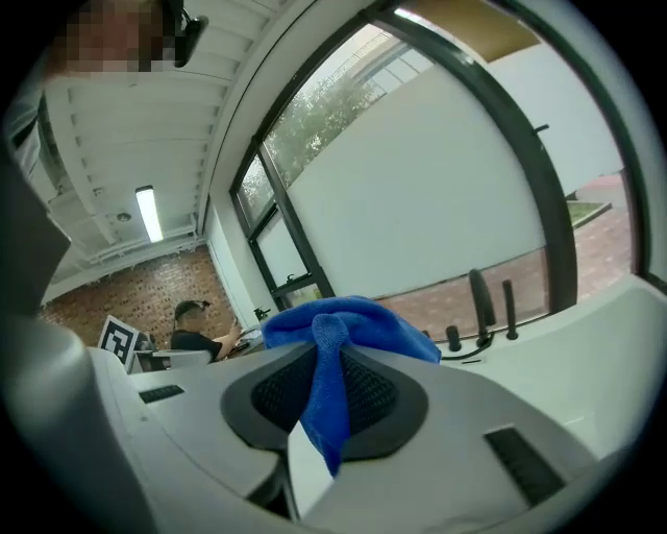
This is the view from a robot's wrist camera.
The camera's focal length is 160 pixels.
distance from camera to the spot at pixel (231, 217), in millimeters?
approximately 1853 mm
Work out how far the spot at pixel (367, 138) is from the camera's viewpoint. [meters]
approximately 0.799 m
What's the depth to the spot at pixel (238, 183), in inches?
approximately 68.7 in
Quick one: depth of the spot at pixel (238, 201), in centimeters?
approximately 184.9 cm
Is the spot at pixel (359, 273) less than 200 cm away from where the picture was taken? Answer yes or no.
yes
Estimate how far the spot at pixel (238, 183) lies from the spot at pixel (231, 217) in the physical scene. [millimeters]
approximately 464 mm
